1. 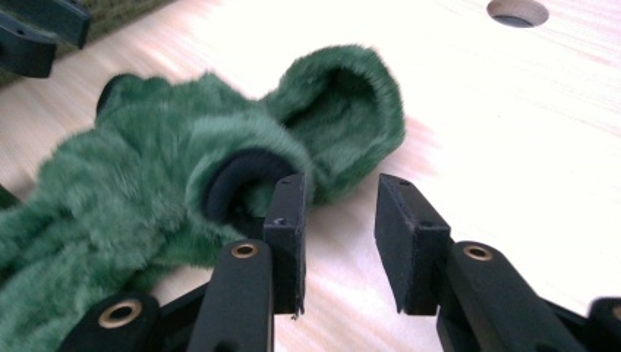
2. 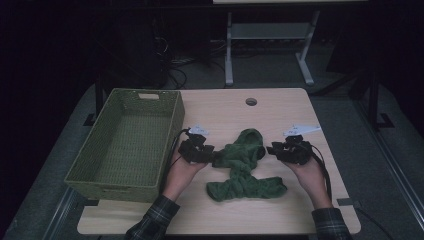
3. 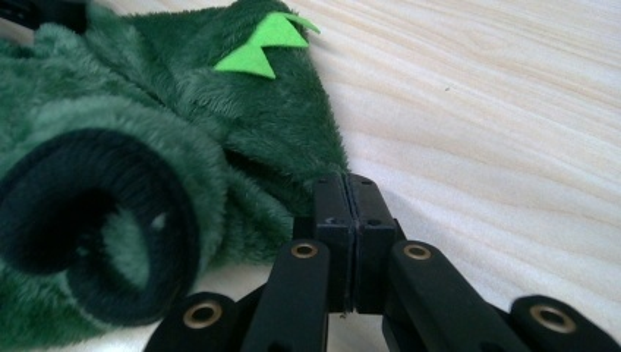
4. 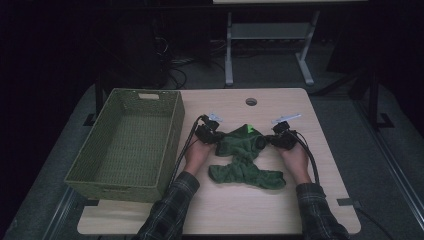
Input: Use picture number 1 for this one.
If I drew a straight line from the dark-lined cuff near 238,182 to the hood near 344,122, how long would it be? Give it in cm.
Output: Around 9.4 cm, point to point.
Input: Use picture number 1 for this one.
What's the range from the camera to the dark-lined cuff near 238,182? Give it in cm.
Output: I'd estimate 12.2 cm.
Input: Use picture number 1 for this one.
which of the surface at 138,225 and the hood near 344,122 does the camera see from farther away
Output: the hood near 344,122
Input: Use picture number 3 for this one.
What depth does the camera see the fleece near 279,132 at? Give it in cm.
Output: Approximately 9.8 cm.
